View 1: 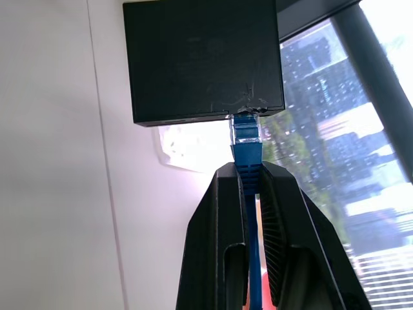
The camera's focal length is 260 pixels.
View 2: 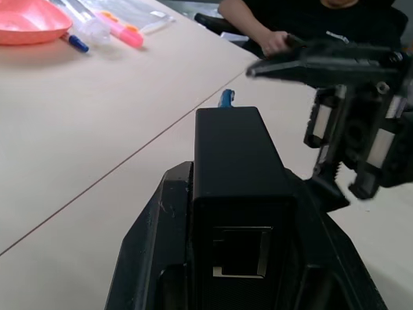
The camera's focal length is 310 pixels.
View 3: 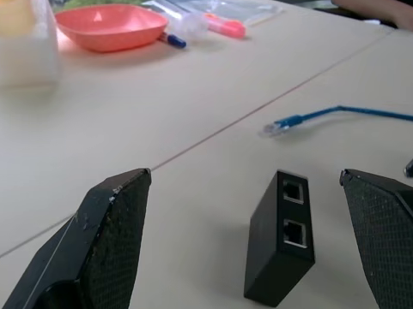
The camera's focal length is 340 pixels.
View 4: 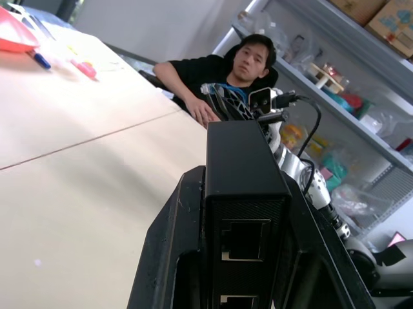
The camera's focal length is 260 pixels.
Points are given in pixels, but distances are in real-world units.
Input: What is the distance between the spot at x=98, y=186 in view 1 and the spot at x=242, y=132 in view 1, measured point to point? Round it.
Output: 20 cm
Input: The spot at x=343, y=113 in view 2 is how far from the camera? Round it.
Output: 15 cm
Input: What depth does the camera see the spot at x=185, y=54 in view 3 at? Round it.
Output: 46 cm
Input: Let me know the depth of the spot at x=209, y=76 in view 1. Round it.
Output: 9 cm
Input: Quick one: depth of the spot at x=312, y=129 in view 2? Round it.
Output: 17 cm
